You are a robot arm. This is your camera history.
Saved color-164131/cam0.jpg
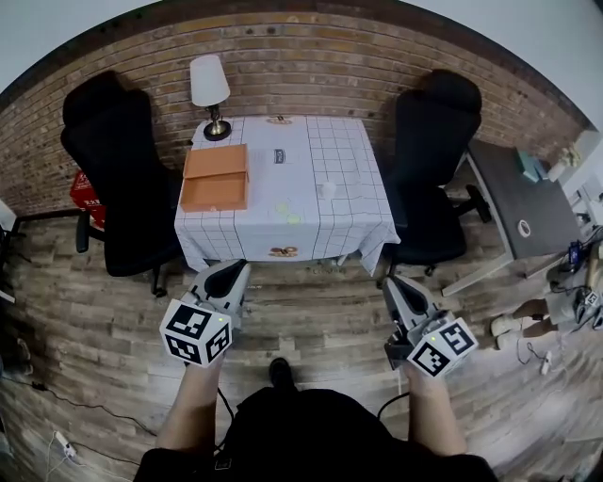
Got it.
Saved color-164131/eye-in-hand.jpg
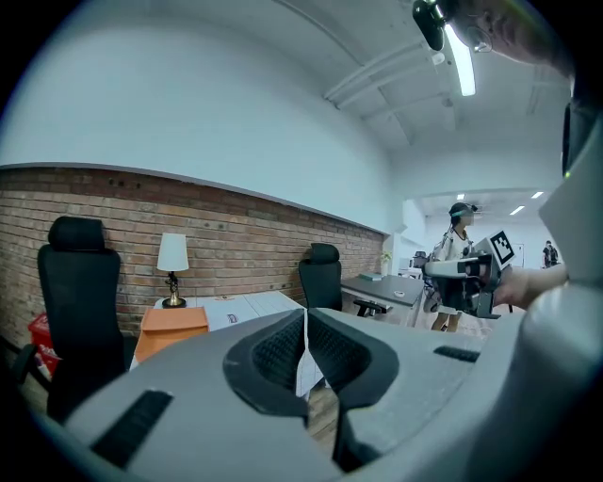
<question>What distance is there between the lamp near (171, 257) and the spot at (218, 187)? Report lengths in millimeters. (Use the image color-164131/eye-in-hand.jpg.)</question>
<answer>505 mm</answer>
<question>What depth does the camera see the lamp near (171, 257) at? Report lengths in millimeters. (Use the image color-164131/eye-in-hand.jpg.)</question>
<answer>527 mm</answer>
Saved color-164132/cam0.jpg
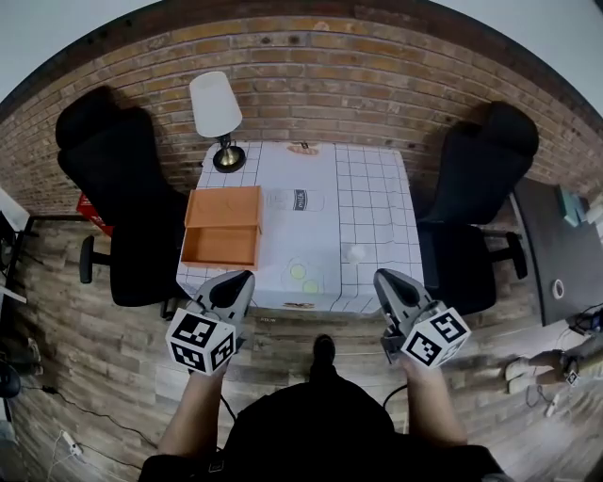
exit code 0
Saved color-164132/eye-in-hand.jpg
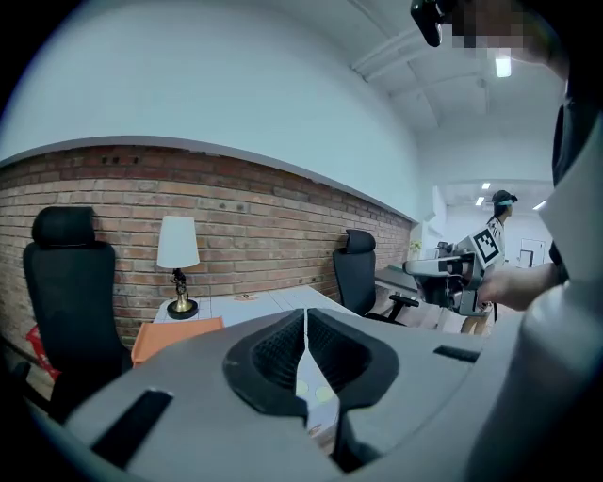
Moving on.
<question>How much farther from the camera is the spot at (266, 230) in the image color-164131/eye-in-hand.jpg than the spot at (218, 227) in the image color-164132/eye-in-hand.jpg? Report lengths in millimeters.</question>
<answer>412 mm</answer>
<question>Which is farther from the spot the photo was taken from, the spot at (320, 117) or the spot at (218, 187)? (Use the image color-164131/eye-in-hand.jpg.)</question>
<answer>the spot at (320, 117)</answer>
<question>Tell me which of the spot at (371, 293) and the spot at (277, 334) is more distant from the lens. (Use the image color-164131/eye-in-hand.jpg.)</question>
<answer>the spot at (371, 293)</answer>
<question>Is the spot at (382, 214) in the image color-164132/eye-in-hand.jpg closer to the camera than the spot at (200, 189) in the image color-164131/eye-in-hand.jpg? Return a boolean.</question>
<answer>false</answer>
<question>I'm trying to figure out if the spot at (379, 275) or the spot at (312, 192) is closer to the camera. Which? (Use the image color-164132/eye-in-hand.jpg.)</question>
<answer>the spot at (312, 192)</answer>
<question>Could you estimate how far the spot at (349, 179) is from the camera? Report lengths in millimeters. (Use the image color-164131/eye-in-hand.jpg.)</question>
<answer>1464 mm</answer>
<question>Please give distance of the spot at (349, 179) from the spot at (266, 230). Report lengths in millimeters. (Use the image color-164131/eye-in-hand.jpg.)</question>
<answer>1081 mm</answer>
